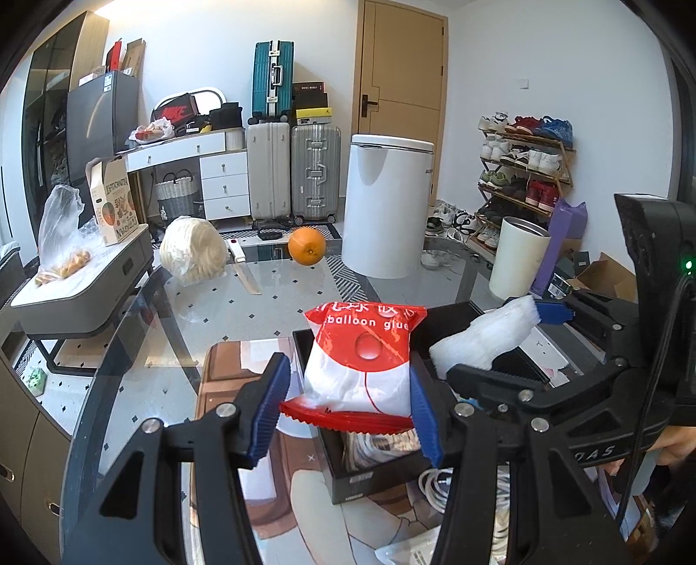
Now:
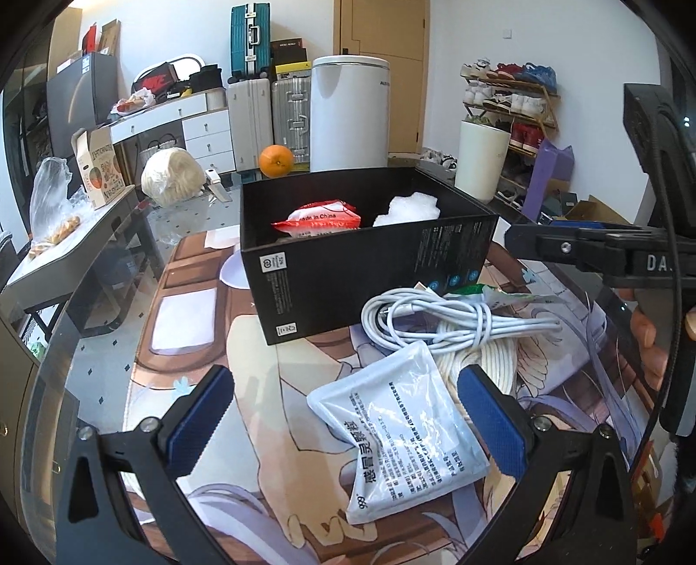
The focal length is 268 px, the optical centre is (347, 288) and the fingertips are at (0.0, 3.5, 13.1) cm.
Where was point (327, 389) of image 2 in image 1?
[394, 548]
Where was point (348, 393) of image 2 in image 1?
[413, 552]
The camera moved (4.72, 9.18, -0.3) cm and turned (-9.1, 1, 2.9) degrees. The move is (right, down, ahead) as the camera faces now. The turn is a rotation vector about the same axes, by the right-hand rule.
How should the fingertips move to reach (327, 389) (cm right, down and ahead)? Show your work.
Same point in image 1: (394, 548)
Lens distortion: too large to triangulate
Estimated depth ≈ 13.3 cm
Right of the camera ≈ -1.0 cm
Down from the camera ≈ 5.3 cm
From the fingertips = (right, down, depth) − fingertips = (-1.0, 5.3, 13.3) − (0.0, 3.5, 13.1) = (-1.0, 1.8, 0.2) cm
If I closed now, would that point be between the fingertips? maybe
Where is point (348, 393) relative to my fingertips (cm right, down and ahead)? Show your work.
Same point in image 1: (413, 552)
Lens distortion: too large to triangulate
Estimated depth ≈ 13.0 cm
Right of the camera ≈ 0.1 cm
Down from the camera ≈ 5.3 cm
From the fingertips = (right, down, depth) − fingertips = (0.1, 5.3, 13.0) − (0.0, 3.5, 13.1) = (0.1, 1.8, -0.1) cm
If I closed now, would that point be between the fingertips? maybe
